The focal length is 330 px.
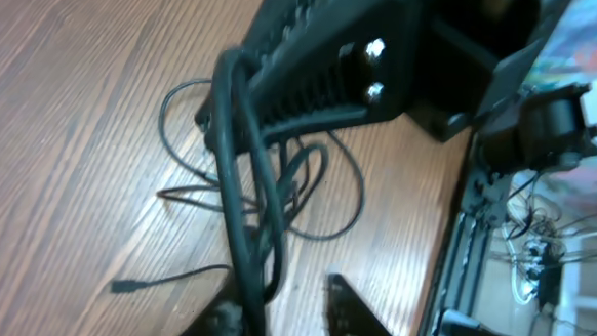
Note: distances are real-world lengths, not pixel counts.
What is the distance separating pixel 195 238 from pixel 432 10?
13.58 inches

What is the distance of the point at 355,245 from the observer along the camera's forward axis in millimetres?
430

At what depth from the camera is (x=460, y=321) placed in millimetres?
408

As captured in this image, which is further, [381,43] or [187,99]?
[187,99]

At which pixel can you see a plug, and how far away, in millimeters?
(123, 286), 354 millimeters

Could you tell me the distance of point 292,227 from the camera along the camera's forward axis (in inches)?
16.36

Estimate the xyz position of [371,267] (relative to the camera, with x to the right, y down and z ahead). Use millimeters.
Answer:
(94, 128, 428)

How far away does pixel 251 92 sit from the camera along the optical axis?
11.1 centimetres

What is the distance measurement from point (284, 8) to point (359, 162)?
36.6cm

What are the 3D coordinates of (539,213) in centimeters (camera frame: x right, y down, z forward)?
(108.1, 20.6, 150.1)

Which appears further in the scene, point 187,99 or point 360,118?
point 187,99

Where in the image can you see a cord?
(228,179)

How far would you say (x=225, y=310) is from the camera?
0.068m

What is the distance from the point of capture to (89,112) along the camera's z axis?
39.0 centimetres

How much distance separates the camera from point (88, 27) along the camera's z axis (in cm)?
41.5

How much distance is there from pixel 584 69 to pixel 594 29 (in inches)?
5.40

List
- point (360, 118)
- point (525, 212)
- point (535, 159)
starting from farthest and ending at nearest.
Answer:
point (525, 212) > point (535, 159) > point (360, 118)

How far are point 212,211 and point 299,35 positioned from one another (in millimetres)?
324

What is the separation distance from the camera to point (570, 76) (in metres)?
0.976
